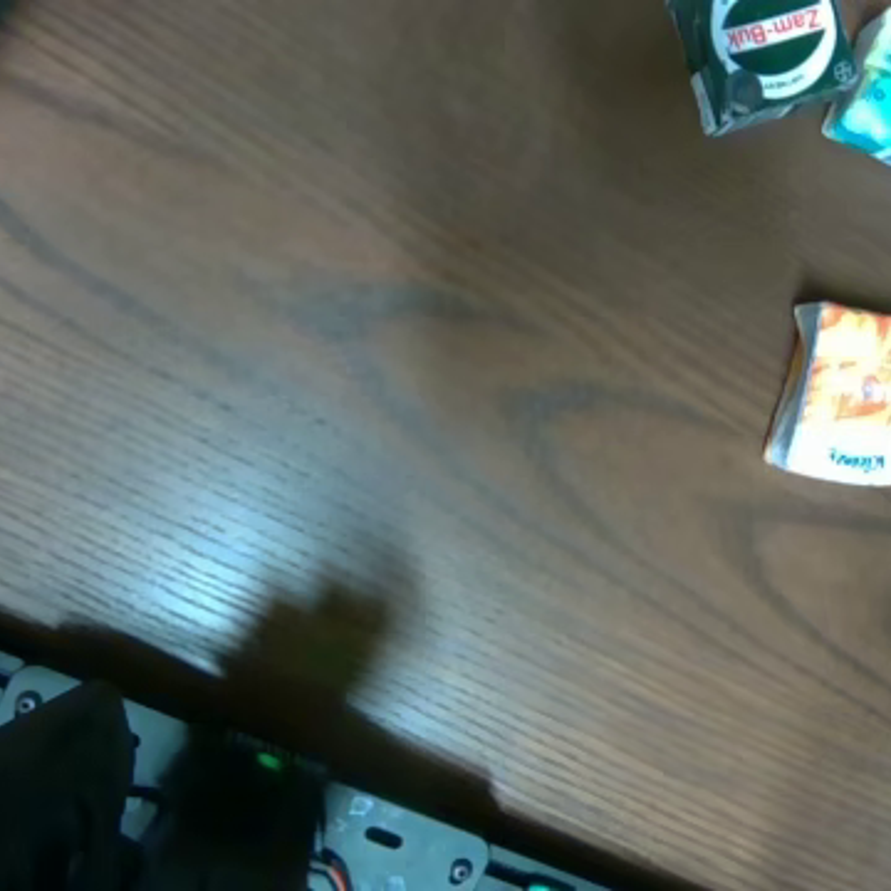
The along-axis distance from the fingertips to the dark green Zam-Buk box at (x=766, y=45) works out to 0.297 m.
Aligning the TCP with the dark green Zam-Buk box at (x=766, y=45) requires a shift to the right.
